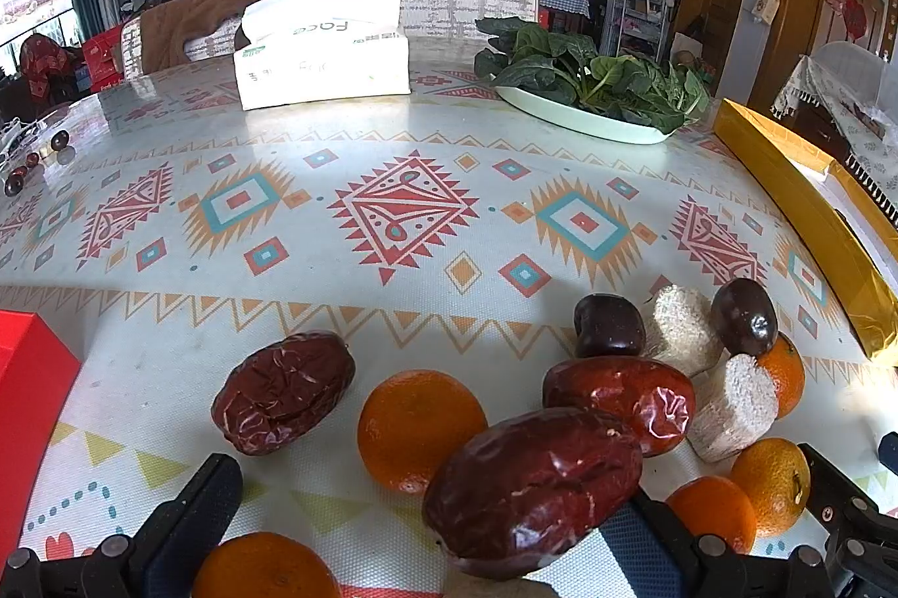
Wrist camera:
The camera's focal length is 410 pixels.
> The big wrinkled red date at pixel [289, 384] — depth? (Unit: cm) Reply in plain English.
From the viewpoint of this photo, the big wrinkled red date at pixel [289, 384] is 11 cm away.
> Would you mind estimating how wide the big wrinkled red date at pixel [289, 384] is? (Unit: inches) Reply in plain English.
To grasp the big wrinkled red date at pixel [289, 384], the gripper must open about 1 in.
